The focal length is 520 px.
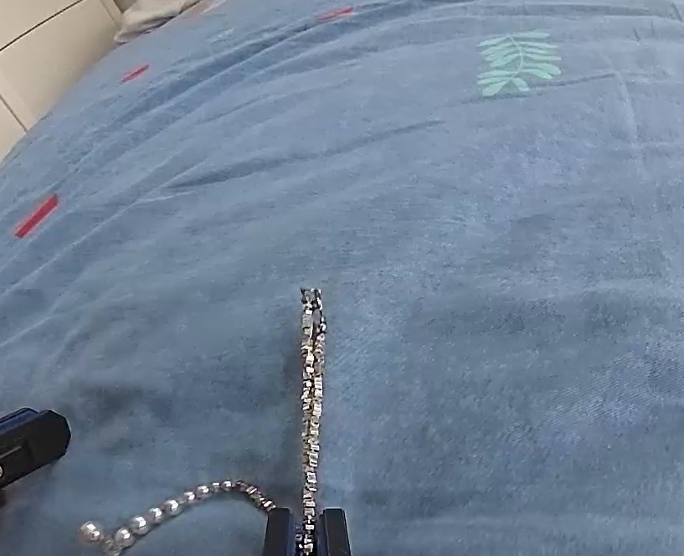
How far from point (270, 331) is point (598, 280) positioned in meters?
0.103

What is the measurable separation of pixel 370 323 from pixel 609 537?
0.090 meters

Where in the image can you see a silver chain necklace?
(311, 372)

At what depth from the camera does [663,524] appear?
8.6cm

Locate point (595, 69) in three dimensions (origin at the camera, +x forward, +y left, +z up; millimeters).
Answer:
(237, -133, 118)

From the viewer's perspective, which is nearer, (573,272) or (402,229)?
(573,272)

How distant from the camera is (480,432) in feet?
0.387

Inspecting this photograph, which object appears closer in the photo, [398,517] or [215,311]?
[398,517]

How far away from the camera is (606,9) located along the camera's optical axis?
11.96 inches

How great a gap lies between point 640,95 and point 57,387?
11.59 inches

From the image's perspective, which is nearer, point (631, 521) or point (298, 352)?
point (631, 521)

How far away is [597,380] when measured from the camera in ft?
0.382

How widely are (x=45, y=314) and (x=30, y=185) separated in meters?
0.301

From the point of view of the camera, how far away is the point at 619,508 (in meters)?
0.093

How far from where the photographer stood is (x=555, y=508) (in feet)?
0.323

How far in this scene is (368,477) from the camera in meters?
0.119

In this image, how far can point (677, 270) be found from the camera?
5.16 inches

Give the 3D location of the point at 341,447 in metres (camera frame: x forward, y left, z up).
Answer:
(0.128, 0.000, -0.043)
